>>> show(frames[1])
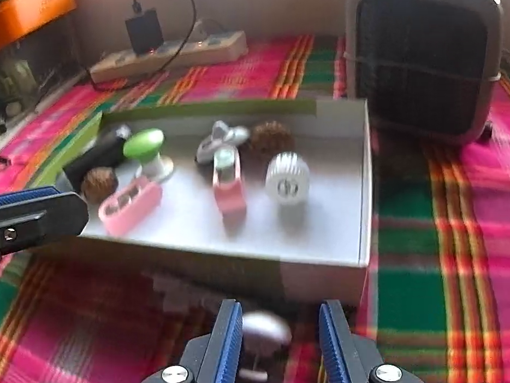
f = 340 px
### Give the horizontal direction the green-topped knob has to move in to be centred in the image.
Right

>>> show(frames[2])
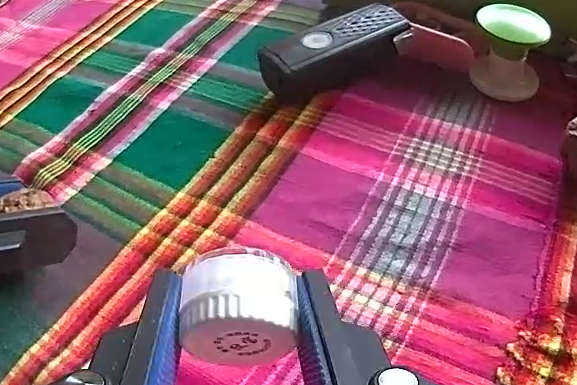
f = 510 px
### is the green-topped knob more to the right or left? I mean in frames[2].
Right

